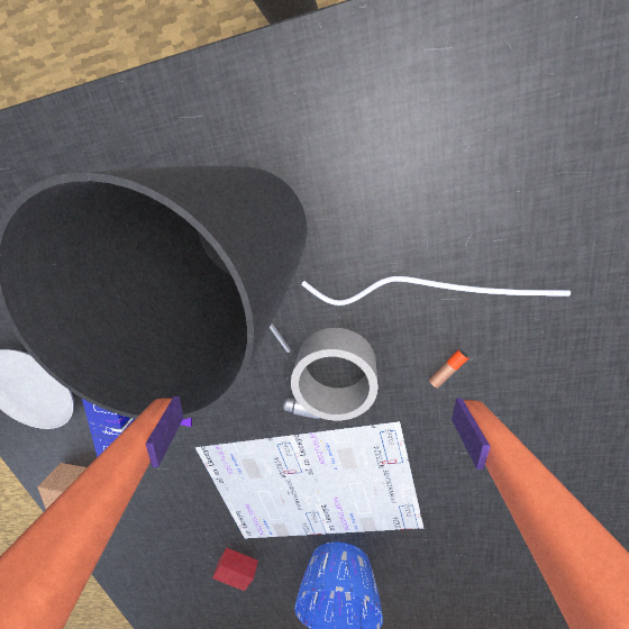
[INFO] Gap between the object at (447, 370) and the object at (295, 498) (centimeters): 7.3
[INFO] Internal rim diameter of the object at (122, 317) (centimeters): 12.0
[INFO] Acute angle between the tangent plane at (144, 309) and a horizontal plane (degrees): 90
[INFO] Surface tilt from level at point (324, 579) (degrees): 81
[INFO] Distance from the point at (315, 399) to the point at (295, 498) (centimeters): 22.4
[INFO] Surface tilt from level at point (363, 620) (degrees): 81
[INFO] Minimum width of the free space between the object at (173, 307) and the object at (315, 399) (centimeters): 7.5
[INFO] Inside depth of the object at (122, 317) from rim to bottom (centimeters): 20.5
